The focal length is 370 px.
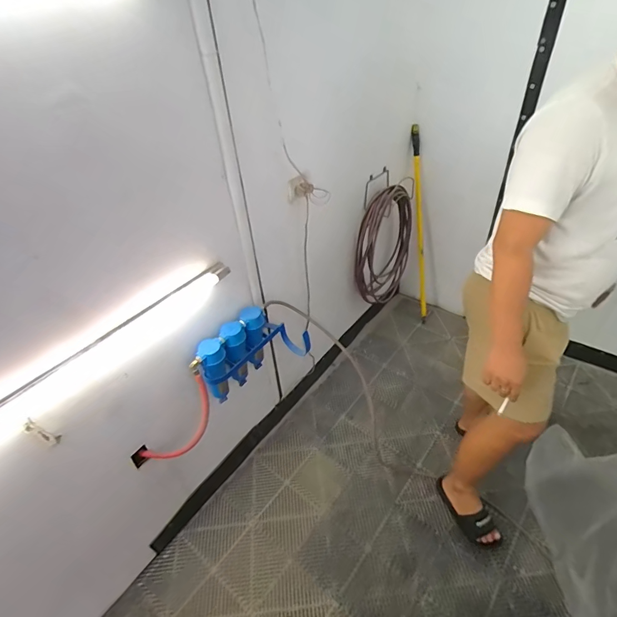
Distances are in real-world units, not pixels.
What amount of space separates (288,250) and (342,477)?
99.1 centimetres

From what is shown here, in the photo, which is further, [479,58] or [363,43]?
[479,58]

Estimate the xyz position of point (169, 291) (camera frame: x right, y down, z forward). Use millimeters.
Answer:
(-386, -47, 1038)

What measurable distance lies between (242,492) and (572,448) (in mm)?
1428

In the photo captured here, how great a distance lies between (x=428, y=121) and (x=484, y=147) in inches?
14.27

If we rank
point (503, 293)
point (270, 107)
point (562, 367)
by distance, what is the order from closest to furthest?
1. point (503, 293)
2. point (270, 107)
3. point (562, 367)

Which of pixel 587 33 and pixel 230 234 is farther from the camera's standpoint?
pixel 587 33

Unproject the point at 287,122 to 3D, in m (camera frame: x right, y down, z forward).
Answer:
(-0.067, -0.585, 1.178)

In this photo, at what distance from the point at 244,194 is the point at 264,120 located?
0.739 ft

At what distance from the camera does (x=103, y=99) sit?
673mm

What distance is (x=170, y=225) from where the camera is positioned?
1003mm

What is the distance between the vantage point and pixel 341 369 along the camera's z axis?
206.8 centimetres

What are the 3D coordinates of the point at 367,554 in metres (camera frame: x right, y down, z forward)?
(0.216, 0.906, 1.379)

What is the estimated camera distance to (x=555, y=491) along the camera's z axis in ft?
4.571

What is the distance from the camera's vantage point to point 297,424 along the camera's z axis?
72.71 inches

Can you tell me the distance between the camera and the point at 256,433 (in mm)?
1718

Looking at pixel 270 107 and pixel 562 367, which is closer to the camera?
pixel 270 107

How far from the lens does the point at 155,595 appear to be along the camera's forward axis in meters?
1.339

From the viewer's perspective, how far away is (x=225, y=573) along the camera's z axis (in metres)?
1.371

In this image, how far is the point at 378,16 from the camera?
4.722ft

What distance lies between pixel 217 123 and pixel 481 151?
163.5 cm

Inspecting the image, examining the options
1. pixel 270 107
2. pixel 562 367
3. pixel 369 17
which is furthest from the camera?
pixel 562 367

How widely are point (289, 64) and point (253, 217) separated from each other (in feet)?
1.503
